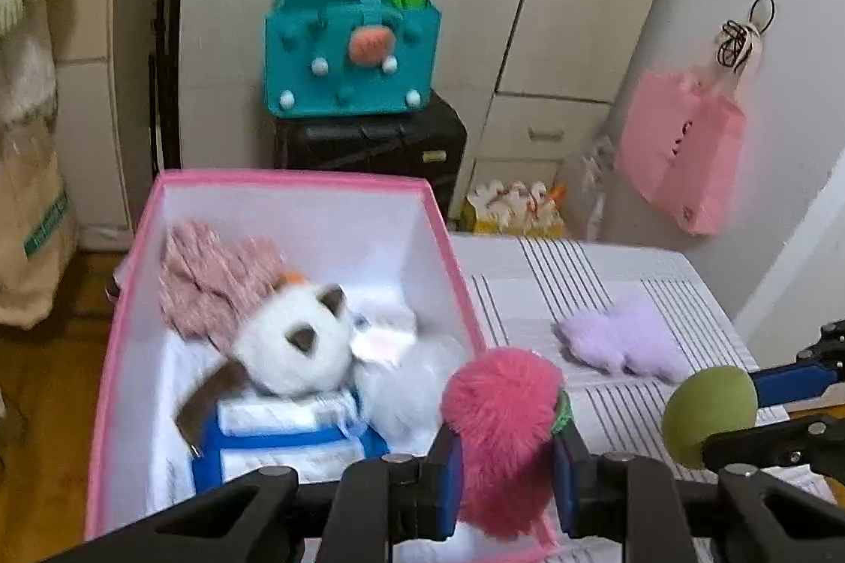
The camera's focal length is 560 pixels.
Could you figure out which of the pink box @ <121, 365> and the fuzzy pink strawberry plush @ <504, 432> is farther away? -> pink box
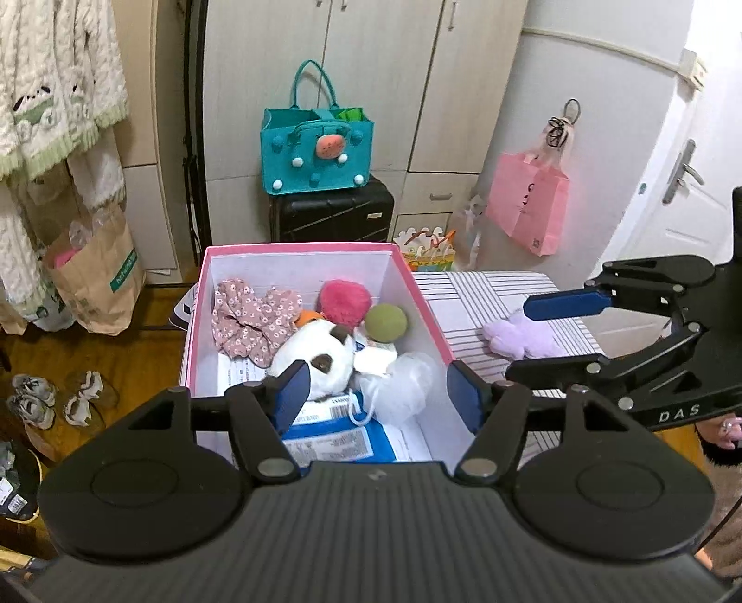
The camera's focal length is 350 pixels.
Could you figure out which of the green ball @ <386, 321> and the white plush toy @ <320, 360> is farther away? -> green ball
